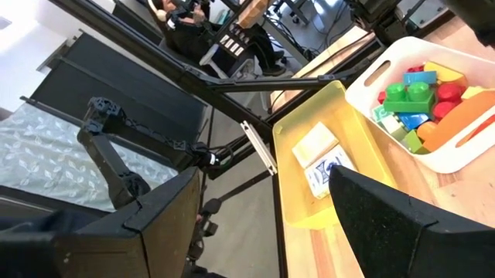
Check whether the orange block at (468, 111) sits less than 570 mm away from the jaw tips. Reply YES or NO.
YES
Where along the depth axis is the red block at (449, 92), counting from the camera? Give it in millimeters.
354 mm
What distance along the pointing axis separates the jaws from the green block at (414, 100)? Give it in millimeters.
272 mm
How far must I translate sideways so my jaws align with the red block at (449, 92)? Give it in millimeters.
right 278 mm
Looking at the image, how far left or right of the fingertips is the green block at (414, 100)? Give it in millimeters.
right 240 mm
